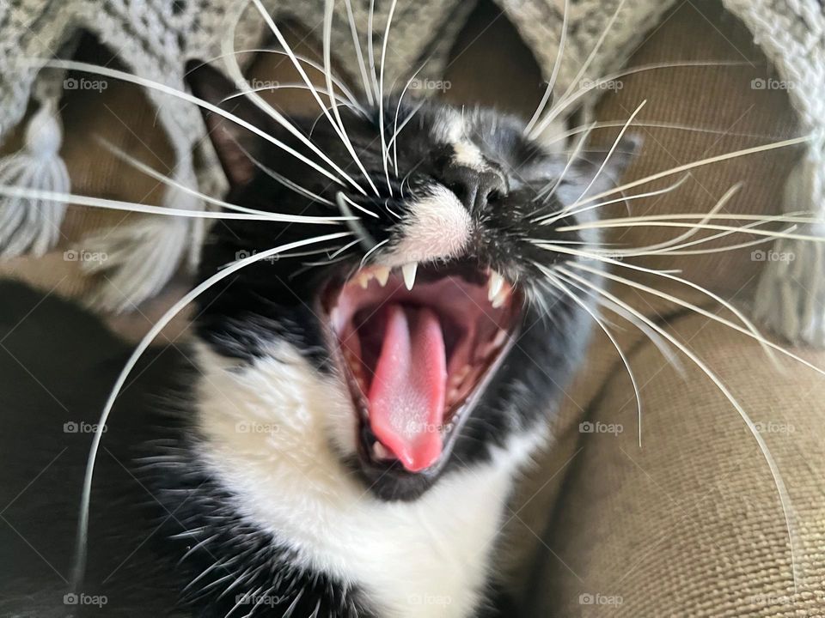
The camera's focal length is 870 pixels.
Q1. Is the crochet tassel @ column 143, row 252 in excess of 20 centimetres from the lens?
[A] Yes
[B] No
A1. [A] Yes

Q2. Can you tell how far the spot at pixel column 742, row 443 is from the camera?
[A] 19 centimetres
[B] 35 centimetres
A2. [B] 35 centimetres

Q3. How far away from the viewer does the spot at pixel column 123, row 404 sit?
[A] 14 centimetres
[B] 35 centimetres
[C] 9 centimetres
[D] 22 centimetres
A3. [B] 35 centimetres

Q4. Can you tell how far the spot at pixel column 59, row 474 is from the camera?
[A] 35 centimetres
[B] 19 centimetres
[C] 67 centimetres
[D] 10 centimetres
A4. [A] 35 centimetres

